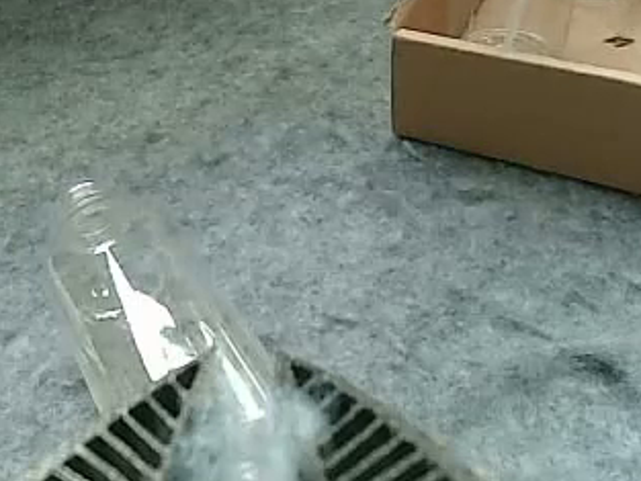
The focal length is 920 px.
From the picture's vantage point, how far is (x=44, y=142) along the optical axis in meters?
0.324

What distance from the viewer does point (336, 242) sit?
0.283 meters

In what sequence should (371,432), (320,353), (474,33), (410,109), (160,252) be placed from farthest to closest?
(474,33), (410,109), (160,252), (320,353), (371,432)

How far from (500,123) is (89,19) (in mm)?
185

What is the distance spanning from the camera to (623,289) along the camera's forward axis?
0.266 meters

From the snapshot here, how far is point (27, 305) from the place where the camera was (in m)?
0.269

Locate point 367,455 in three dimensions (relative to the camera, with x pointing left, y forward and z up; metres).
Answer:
(-0.006, 0.113, -0.026)

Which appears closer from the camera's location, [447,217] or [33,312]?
[33,312]

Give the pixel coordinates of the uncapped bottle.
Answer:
[140, 312]

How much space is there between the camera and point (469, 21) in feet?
1.137

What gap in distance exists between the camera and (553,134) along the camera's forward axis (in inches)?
11.37

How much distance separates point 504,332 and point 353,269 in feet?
0.157

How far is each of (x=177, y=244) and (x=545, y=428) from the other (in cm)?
12.1

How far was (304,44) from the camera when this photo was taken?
0.361 m

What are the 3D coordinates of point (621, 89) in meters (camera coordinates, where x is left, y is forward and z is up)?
(-0.085, 0.269, 0.043)

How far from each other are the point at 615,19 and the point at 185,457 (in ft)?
0.983

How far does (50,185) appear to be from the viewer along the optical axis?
12.11 inches

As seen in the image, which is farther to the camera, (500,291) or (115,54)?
(115,54)
